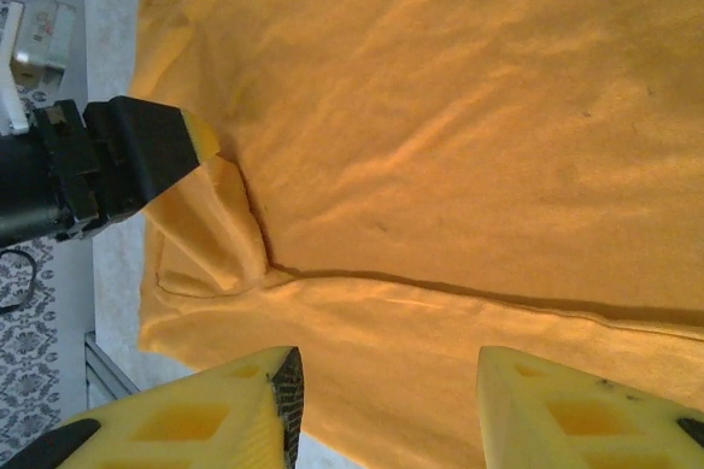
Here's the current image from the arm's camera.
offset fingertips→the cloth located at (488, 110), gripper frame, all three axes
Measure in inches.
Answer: right 1.7, then up 0.6, then forward 5.1
